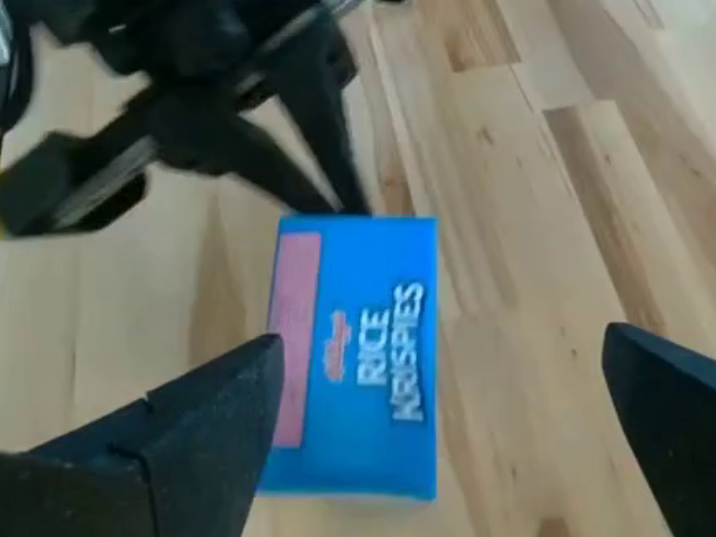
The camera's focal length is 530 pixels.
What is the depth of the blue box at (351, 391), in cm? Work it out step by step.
Actual size ≈ 7.4 cm
Endpoints: (347, 493), (360, 218)
Size in pixels = sqrt((360 - 347)^2 + (493 - 218)^2) = 275 px
Distance = focal length * actual size / size in pixels = 530 * 7.4 / 275 = 14.3 cm
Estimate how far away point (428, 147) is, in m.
0.303
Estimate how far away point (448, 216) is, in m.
0.284
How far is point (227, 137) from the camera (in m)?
0.173
